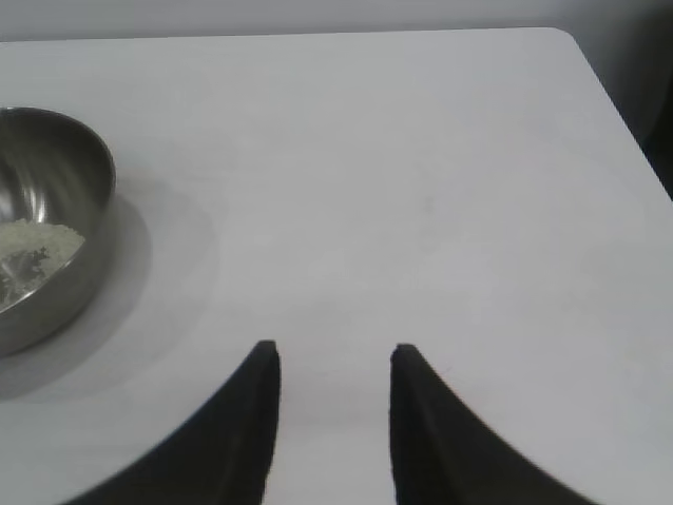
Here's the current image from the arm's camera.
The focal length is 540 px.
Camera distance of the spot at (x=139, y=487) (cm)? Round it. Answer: ~7 centimetres
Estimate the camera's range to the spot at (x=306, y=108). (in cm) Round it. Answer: ~53 centimetres
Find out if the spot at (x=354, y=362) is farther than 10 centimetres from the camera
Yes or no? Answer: Yes
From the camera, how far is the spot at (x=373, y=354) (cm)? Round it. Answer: ~36 centimetres
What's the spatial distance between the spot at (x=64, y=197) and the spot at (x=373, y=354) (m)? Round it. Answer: ~0.28 metres
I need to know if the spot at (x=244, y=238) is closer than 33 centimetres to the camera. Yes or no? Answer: No
